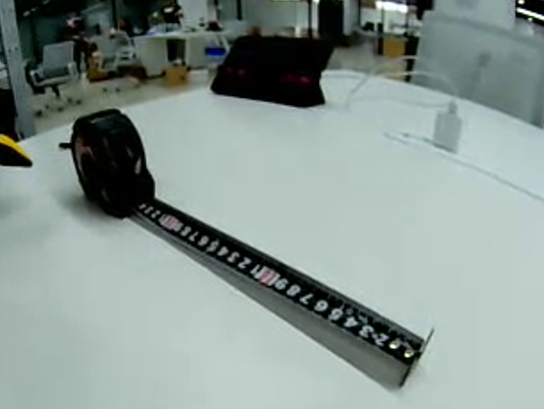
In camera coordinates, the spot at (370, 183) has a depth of 34.9 centimeters.
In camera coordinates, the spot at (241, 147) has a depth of 43.6 centimeters.
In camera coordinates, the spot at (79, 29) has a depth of 455.8 centimeters.
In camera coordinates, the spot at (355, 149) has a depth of 43.0 centimeters.
